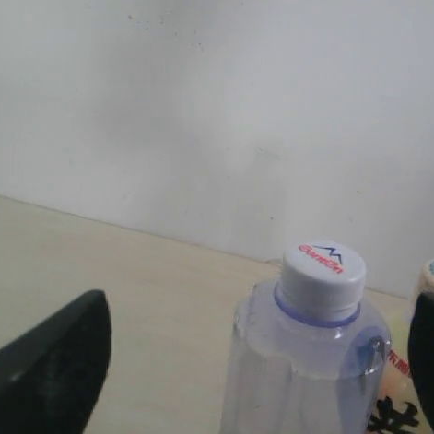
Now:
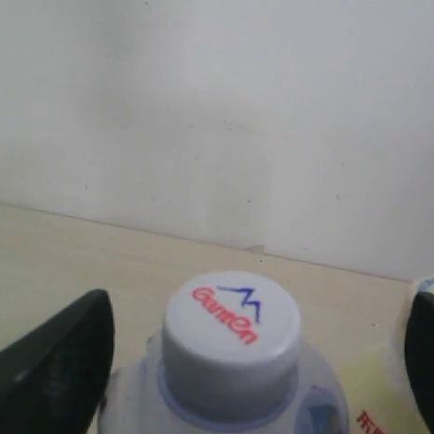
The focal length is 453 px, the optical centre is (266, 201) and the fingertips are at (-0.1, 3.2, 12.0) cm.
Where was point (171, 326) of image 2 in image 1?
[291, 263]
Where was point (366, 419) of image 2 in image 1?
[392, 355]
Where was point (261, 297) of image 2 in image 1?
[340, 252]
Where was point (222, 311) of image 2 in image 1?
[319, 257]
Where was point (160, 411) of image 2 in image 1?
[277, 317]
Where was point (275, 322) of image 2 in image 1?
[352, 265]
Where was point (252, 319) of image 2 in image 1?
[337, 262]
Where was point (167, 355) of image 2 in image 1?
[287, 280]
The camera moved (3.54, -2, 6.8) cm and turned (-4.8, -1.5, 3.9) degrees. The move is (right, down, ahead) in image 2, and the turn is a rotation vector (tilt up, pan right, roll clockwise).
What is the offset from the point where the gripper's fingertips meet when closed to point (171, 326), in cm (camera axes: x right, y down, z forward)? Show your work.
Same point in image 1: (291, 263)
Lens distortion: small
Corrected for the turn = (291, 263) rotated by (4.8, 1.5, -3.9) degrees = (306, 223)
Parallax in x = 306 - 171 = 135 px
Pixels from centre = 306 - 266 = 40 px
Depth = (focal length * move right - pixels from centre * move ahead) / parallax = (453 * 3.54 - 40 * 6.8) / 135 = (1603.62 - 272) / 135 = 1331.62 / 135 = 9.9 cm
Right of the camera = (x - centre x) * depth / focal length = (171 - 266) * 9.9 / 453 = -2.1 cm
Down from the camera = (y - centre y) * depth / focal length = (326 - 201) * 9.9 / 453 = 2.7 cm
Offset = (right, down, depth) - fingertips = (-2.1, 2.7, 9.9) - (-0.1, 3.2, 12.0) = (-2.0, -0.5, -2.1) cm
Between the fingers? maybe
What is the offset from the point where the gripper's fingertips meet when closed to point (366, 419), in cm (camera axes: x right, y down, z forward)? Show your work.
Same point in image 1: (392, 355)
Lens distortion: small
Corrected for the turn = (392, 355) rotated by (4.8, 1.5, -3.9) degrees = (410, 306)
Parallax in y = 306 - 419 = -113 px
Pixels from centre = 306 - 201 = 105 px
Depth = (focal length * move down - pixels from centre * move ahead) / parallax = (453 * (-2) - 105 * 6.8) / (-113) = (-906 - 714) / (-113) = -1620 / (-113) = 14.3 cm
Right of the camera = (x - centre x) * depth / focal length = (366 - 266) * 14.3 / 453 = 3.2 cm
Down from the camera = (y - centre y) * depth / focal length = (419 - 201) * 14.3 / 453 = 6.9 cm
Offset = (right, down, depth) - fingertips = (3.2, 6.9, 14.3) - (-0.1, 3.2, 12.0) = (3.3, 3.7, 2.3) cm
Between the fingers? no
